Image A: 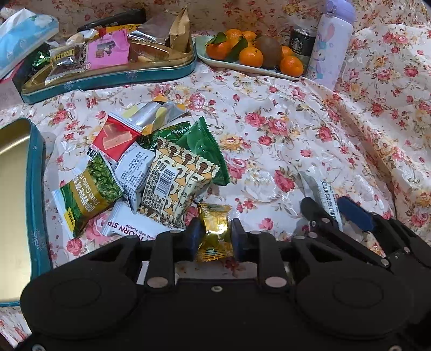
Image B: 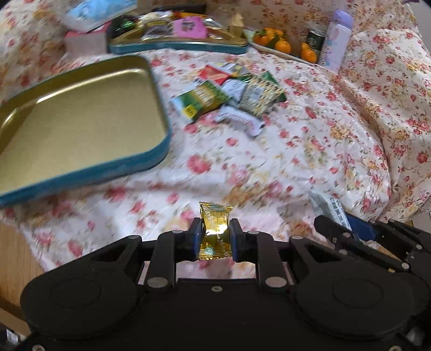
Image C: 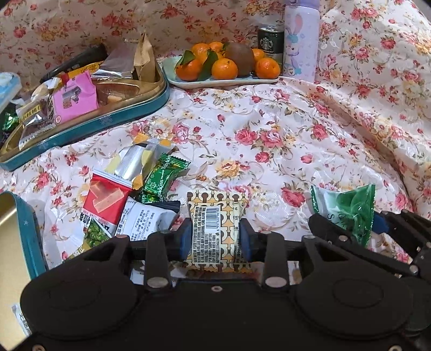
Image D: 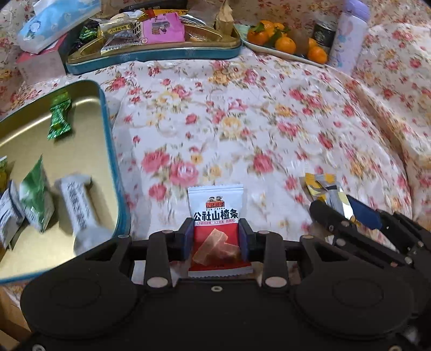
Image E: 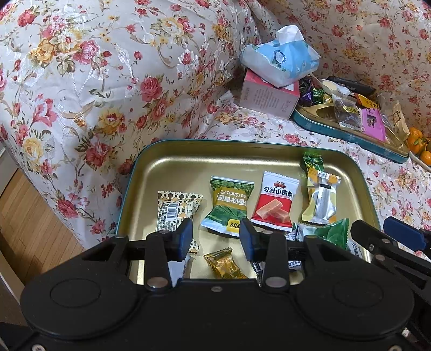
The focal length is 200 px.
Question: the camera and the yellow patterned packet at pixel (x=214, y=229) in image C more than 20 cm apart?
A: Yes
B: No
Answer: B: No

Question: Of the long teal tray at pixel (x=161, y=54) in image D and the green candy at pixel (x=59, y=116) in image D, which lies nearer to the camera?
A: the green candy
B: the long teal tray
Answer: A: the green candy

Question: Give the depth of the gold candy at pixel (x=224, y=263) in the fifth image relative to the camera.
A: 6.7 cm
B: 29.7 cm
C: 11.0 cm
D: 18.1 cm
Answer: D: 18.1 cm

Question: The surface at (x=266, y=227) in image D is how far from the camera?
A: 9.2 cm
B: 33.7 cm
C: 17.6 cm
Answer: C: 17.6 cm

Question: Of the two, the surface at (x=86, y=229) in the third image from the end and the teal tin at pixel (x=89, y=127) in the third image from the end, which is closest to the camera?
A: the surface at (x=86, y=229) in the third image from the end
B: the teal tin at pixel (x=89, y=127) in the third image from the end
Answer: A: the surface at (x=86, y=229) in the third image from the end

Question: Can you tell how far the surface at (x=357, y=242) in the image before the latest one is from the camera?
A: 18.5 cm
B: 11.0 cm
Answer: B: 11.0 cm

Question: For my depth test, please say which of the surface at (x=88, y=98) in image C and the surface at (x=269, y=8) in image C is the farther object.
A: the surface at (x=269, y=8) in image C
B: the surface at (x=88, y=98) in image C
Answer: A: the surface at (x=269, y=8) in image C

